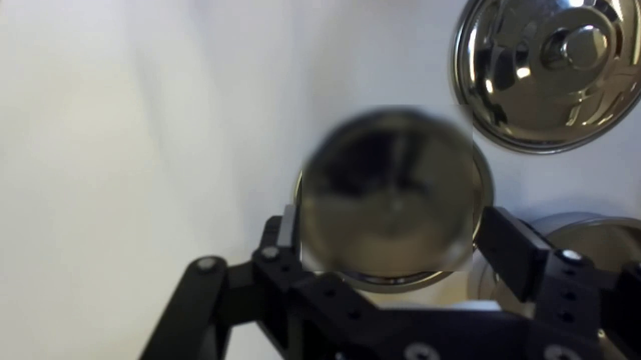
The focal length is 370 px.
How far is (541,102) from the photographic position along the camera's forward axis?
172 mm

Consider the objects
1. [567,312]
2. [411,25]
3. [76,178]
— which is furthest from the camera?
[76,178]

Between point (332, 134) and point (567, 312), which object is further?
point (332, 134)

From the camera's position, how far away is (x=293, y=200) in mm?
187

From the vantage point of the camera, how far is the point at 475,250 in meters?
0.185

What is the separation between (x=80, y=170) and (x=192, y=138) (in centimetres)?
6.1

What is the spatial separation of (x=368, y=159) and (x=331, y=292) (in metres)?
0.089

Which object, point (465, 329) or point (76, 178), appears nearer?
point (465, 329)

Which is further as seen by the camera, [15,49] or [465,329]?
[15,49]

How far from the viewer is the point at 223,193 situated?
0.189 m

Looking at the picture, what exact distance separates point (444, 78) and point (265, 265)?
0.121 metres

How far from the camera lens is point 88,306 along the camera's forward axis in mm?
210

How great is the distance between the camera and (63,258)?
20.1 centimetres

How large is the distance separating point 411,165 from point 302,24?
0.269 feet

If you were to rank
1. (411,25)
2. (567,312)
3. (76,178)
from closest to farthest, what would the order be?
(567,312)
(411,25)
(76,178)

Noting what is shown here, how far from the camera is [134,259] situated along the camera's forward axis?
0.201 m

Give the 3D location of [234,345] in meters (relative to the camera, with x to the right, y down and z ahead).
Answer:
(-0.051, 0.097, 0.216)

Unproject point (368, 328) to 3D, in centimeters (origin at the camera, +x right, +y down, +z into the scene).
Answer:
(1.0, 3.3, 8.1)

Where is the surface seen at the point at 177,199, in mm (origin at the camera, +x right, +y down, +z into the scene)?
(-75, 9, 191)

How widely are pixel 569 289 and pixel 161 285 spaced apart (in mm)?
191

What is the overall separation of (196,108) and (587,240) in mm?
192

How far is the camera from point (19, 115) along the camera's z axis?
18.1 centimetres

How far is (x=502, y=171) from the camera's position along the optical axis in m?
0.184
